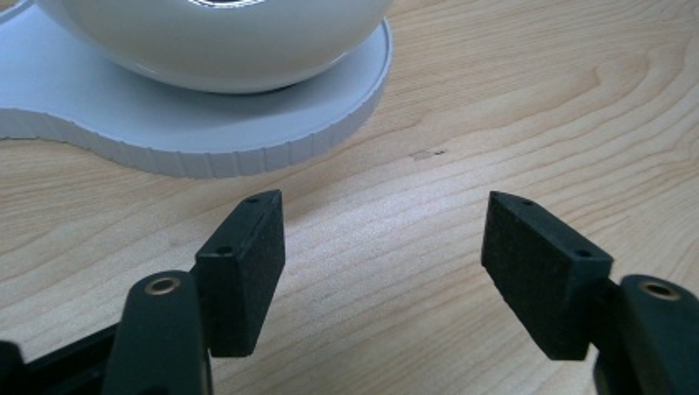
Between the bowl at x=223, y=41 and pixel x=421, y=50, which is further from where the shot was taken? pixel x=421, y=50
